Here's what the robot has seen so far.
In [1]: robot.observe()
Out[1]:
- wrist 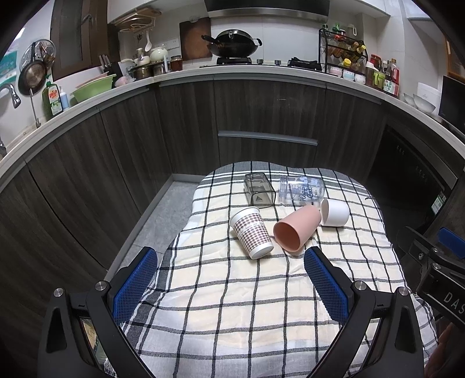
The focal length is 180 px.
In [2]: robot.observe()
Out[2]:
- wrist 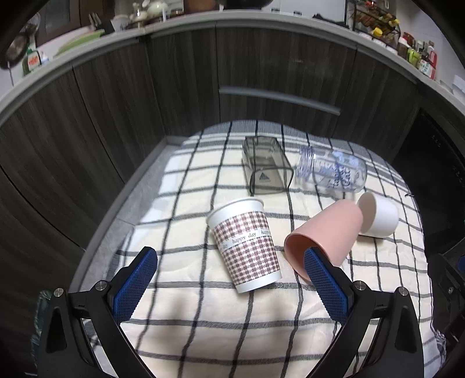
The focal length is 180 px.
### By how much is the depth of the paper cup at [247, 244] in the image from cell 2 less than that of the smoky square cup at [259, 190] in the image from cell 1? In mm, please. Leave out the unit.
258

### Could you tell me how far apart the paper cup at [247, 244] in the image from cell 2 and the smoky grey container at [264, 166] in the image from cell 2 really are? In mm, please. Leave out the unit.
119

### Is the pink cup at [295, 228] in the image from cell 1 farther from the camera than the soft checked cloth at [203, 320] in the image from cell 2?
yep

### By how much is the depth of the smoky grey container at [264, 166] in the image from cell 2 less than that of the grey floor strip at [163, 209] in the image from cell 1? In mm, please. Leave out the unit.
881

